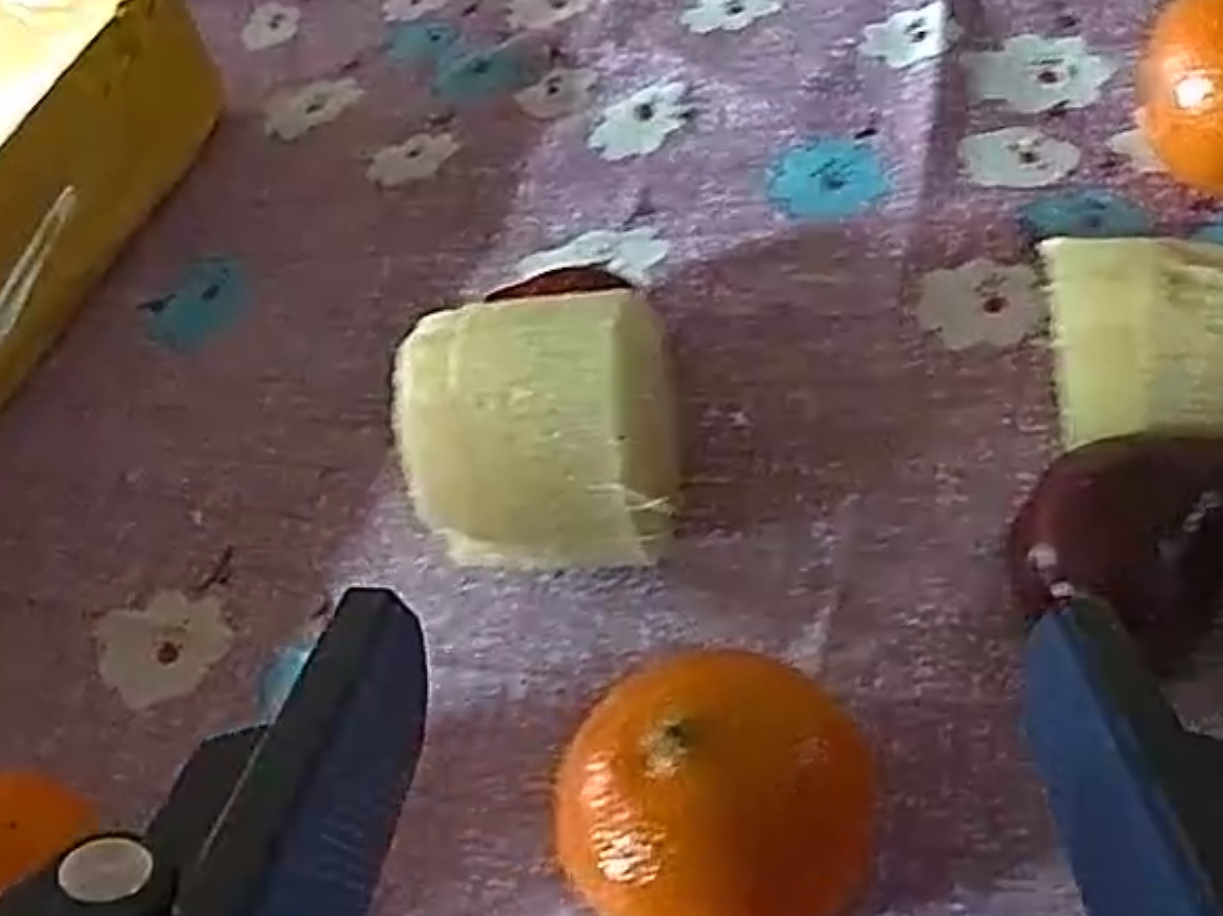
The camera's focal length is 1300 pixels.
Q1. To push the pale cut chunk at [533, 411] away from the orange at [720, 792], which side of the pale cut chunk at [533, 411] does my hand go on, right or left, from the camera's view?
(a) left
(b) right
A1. (b) right

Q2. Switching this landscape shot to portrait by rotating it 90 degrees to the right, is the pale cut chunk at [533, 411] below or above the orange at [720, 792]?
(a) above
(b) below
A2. (a) above

